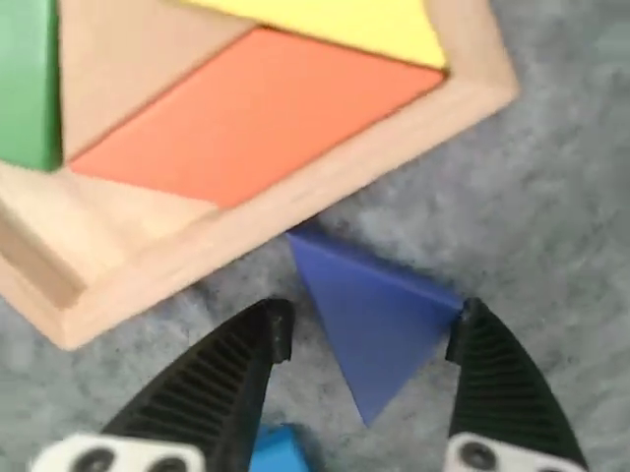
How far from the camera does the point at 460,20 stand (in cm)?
7.5

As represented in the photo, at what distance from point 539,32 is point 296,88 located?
0.05m

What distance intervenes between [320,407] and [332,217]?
0.197 ft

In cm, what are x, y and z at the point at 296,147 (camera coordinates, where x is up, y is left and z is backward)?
(1.6, 0.3, -8.6)

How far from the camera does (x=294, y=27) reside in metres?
0.08

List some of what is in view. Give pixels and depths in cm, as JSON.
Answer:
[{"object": "dark blue triangle", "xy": [379, 315], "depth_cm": 10.4}]

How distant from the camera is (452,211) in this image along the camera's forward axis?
100 mm

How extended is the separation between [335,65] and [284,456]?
10.6 centimetres

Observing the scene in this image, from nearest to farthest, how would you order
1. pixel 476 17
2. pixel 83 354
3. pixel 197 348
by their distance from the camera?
pixel 476 17, pixel 197 348, pixel 83 354

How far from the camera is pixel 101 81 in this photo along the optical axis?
81mm

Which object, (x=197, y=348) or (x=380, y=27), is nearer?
(x=380, y=27)

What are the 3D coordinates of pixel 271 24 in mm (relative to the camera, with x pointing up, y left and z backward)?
(35, 7, -76)

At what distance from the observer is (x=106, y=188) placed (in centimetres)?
9.7

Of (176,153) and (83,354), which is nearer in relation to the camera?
(176,153)

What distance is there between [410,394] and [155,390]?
7.2cm

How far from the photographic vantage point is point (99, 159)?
0.288 ft

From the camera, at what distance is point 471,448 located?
0.07 meters

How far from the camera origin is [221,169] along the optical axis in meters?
0.09
